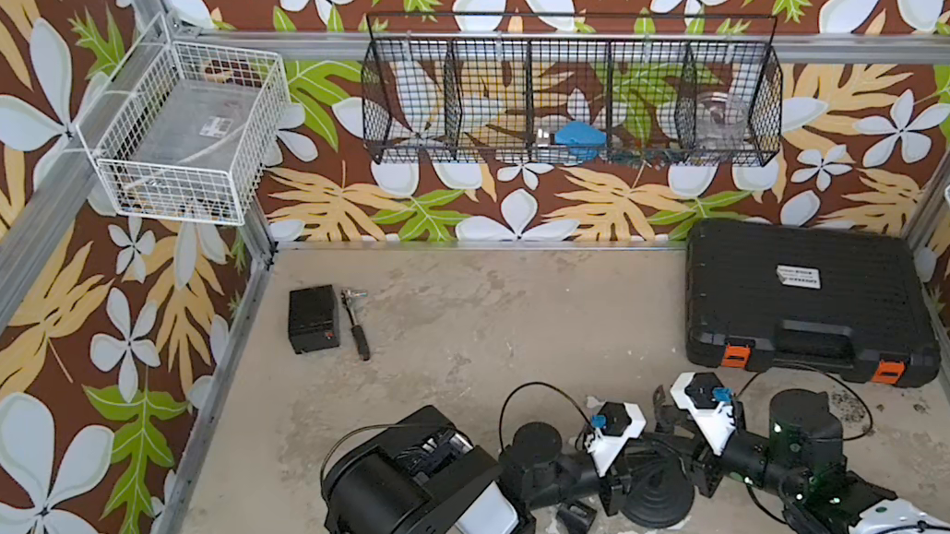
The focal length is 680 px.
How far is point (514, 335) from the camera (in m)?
1.11
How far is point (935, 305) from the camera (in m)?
1.21
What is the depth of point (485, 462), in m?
0.58
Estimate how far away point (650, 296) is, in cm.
116.2
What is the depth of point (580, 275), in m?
1.20
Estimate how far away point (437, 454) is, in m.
0.62
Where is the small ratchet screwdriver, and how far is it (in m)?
(349, 297), 1.135 m
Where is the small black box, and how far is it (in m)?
(313, 320), 1.077 m
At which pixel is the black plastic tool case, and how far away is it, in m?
(797, 292), 1.076 m
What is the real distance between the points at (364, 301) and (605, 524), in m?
0.55
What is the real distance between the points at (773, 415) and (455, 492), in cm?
32.7
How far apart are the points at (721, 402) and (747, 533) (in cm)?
28.0
